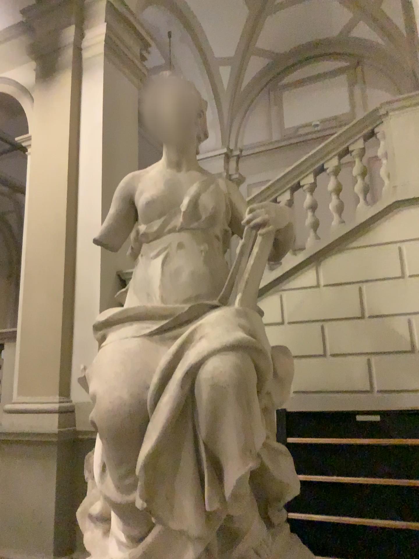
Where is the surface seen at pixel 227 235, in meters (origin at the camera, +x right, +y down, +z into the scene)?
(0.11, -0.23, 2.89)

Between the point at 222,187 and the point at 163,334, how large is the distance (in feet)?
3.52

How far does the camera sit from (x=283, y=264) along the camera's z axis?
418 centimetres

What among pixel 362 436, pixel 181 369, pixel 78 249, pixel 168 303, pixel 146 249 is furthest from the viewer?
pixel 78 249

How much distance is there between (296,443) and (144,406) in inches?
65.5

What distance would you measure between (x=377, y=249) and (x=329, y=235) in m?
0.42

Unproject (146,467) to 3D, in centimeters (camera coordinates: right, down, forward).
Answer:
(-25, 79, 189)

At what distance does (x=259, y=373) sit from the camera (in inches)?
85.4

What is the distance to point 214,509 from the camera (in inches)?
75.4

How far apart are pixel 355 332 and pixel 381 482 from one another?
1.20 m

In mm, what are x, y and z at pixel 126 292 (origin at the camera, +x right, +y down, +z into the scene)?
(-484, 113, 2748)

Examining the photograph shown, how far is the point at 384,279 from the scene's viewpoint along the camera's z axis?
12.6 ft

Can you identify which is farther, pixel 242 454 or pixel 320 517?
pixel 320 517

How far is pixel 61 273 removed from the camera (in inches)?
187

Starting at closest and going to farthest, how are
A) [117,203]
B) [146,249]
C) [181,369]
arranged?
1. [181,369]
2. [146,249]
3. [117,203]

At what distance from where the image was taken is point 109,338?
2.52m

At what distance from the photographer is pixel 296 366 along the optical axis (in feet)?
13.3

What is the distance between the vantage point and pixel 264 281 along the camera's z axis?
13.8 ft

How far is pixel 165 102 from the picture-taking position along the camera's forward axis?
2.99 metres

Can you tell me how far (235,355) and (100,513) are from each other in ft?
4.75

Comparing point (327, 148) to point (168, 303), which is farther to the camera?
point (327, 148)

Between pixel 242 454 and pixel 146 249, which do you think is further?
pixel 146 249

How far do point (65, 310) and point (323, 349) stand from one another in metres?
2.53
